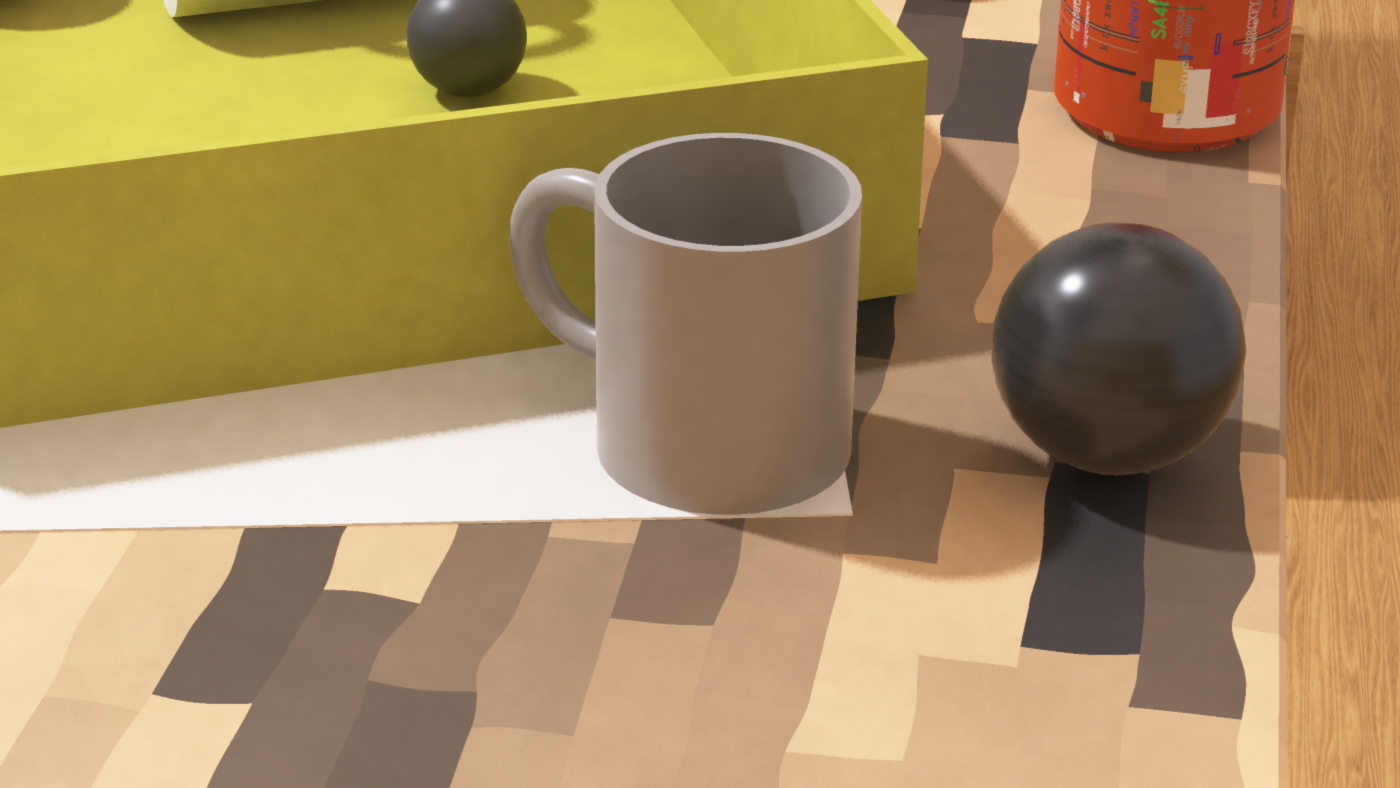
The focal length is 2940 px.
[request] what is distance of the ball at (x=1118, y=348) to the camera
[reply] 74.6 centimetres
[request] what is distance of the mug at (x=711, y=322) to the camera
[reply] 73.9 centimetres
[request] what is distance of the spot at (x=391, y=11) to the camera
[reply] 104.6 centimetres
